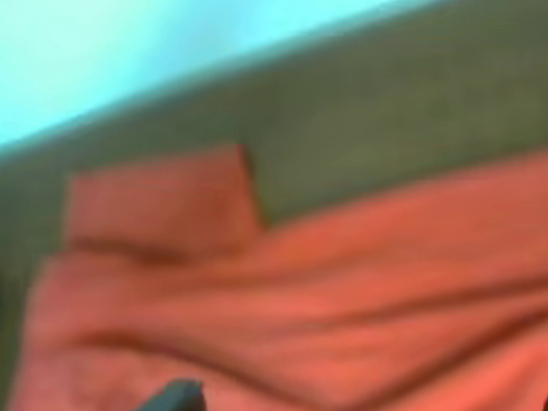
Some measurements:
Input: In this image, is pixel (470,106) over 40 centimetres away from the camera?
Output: yes
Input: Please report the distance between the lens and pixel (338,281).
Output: 56.1 centimetres
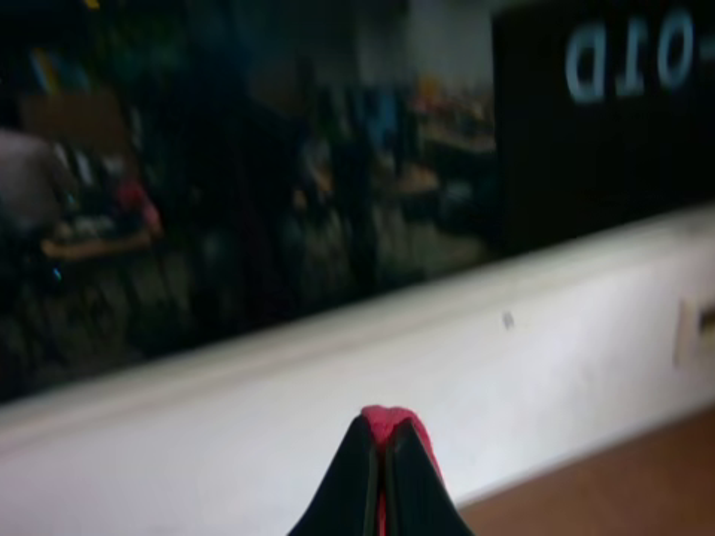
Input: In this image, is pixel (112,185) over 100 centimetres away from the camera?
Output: no
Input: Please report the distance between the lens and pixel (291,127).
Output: 57.4 centimetres
